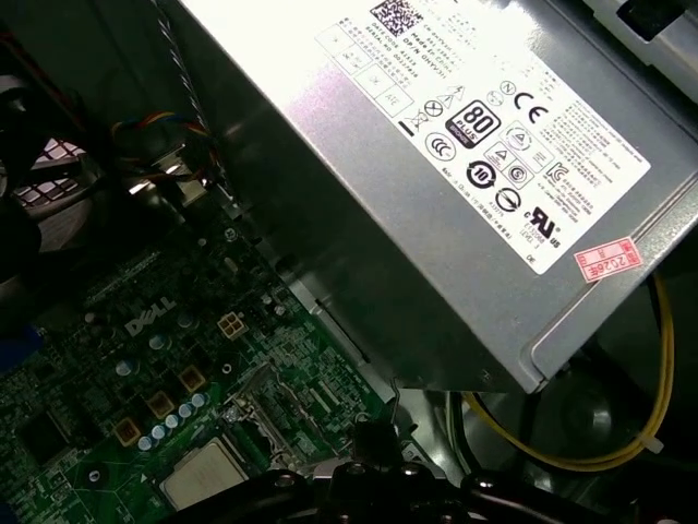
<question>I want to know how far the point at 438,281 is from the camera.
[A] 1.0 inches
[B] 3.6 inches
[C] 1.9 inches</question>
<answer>[B] 3.6 inches</answer>
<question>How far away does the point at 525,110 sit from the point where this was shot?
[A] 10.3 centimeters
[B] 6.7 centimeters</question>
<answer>[A] 10.3 centimeters</answer>
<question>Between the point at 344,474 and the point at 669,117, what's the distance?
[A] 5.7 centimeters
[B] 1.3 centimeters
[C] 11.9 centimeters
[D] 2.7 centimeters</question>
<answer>[C] 11.9 centimeters</answer>
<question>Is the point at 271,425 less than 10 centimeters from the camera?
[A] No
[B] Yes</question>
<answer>[A] No</answer>
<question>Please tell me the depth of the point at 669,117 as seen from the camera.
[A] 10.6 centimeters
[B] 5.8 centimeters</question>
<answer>[A] 10.6 centimeters</answer>
